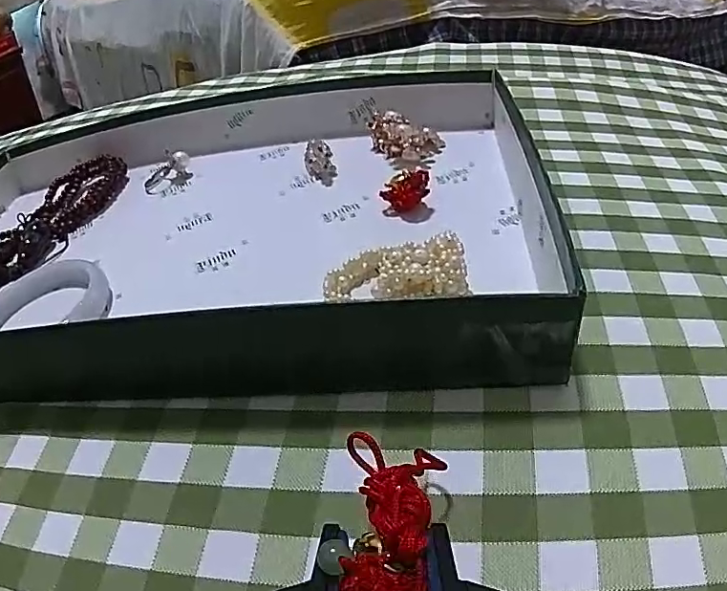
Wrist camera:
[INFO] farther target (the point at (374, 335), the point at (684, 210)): point at (684, 210)
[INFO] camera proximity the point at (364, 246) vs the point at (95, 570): point at (95, 570)
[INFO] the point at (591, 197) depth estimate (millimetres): 259
